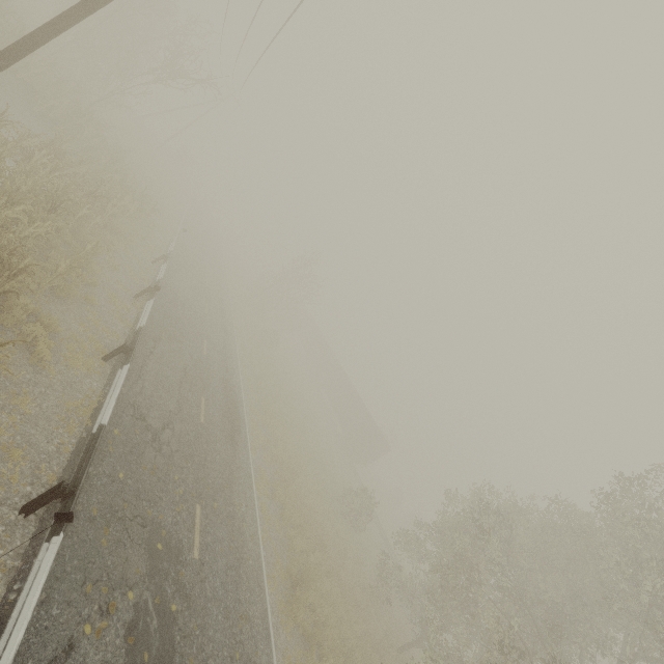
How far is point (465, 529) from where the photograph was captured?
16.5m

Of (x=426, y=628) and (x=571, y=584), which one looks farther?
(x=426, y=628)

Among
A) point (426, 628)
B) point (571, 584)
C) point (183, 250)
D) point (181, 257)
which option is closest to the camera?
point (571, 584)

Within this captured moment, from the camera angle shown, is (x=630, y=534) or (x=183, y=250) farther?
(x=183, y=250)

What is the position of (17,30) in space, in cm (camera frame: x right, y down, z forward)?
(-1503, -1438, 1584)

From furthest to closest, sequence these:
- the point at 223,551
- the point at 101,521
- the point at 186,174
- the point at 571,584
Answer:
the point at 186,174
the point at 571,584
the point at 223,551
the point at 101,521

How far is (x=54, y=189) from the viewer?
36.4 ft

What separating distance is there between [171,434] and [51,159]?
34.6 ft

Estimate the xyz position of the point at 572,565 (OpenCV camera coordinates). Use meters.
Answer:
(10.78, 10.50, 14.90)

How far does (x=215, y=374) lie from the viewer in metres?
16.8

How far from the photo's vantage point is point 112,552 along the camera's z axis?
21.7 feet

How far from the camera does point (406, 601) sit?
19.9 m

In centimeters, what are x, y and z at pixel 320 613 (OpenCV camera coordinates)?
(-46, 1090, 1285)

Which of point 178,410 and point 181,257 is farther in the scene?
point 181,257

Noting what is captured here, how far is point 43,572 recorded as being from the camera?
4812 mm

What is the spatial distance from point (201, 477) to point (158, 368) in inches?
167

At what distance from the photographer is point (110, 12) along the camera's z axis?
21609mm

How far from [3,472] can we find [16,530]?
105 centimetres

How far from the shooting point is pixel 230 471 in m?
12.7

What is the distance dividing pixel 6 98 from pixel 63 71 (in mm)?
12963
